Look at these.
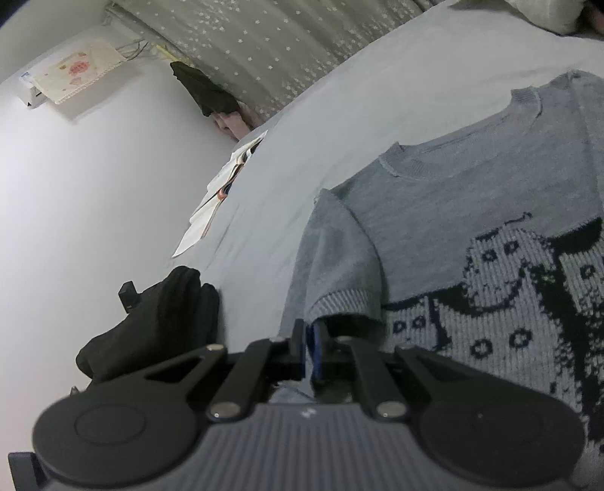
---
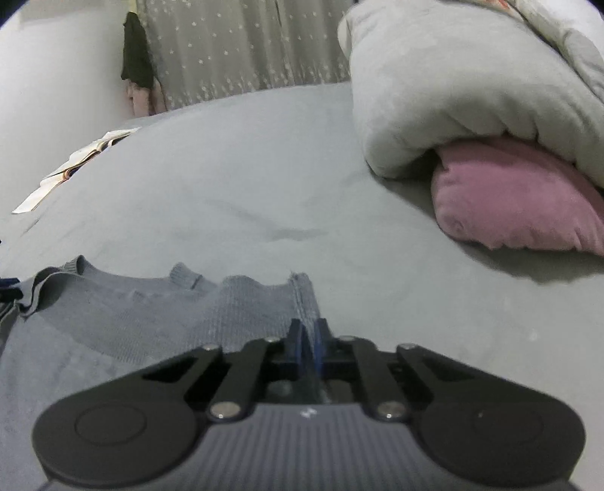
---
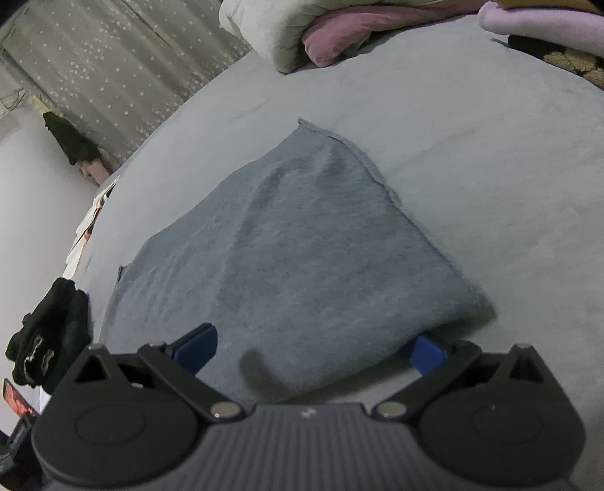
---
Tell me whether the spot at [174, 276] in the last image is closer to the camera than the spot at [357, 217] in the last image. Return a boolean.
false
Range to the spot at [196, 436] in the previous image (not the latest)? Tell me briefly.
That's 45 millimetres.
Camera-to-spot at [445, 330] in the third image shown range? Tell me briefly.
I'd estimate 129 millimetres.
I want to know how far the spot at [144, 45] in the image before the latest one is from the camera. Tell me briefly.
That's 1576 millimetres.
